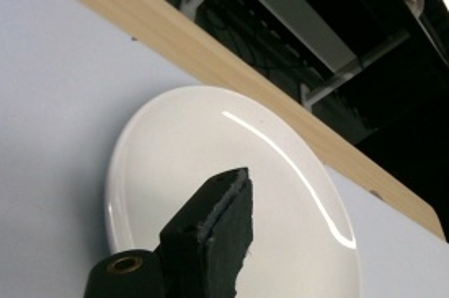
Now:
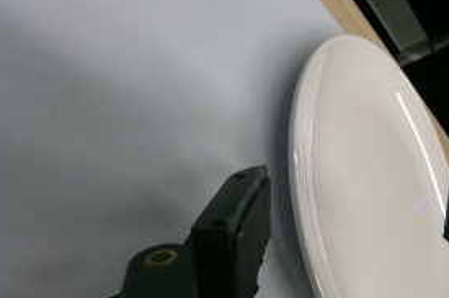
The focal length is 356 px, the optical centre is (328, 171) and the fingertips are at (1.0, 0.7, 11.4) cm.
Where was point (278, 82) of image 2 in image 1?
[107, 132]
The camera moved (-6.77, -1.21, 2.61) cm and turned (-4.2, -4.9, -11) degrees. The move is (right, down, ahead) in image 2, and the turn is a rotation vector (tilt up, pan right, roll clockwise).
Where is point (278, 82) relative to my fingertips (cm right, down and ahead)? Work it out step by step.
In image 1: (107, 132)
Lens distortion: small
Corrected for the turn = (107, 132) rotated by (4.2, 4.9, 11) degrees = (158, 70)
Shift in x = 158 - 278 = -120 px
Pixels from centre = 158 - 328 = -170 px
Depth = (focal length * move right - pixels from centre * move ahead) / shift = (356 * (-6.77) - (-170) * 2.61) / (-120) = (-2410.12 - (-443.7)) / (-120) = -1966.42 / (-120) = 16.4 cm
Right of the camera = (x - centre x) * depth / focal length = (278 - 328) * 16.4 / 356 = -2.3 cm
Down from the camera = (y - centre y) * depth / focal length = (82 - 171) * 16.4 / 356 = -4.1 cm
From the fingertips = (right, down, depth) - fingertips = (-2.3, -4.1, 16.4) - (1.0, 0.7, 11.4) = (-3.3, -4.8, 5.0) cm
Would the fingertips close on that exact spot? no
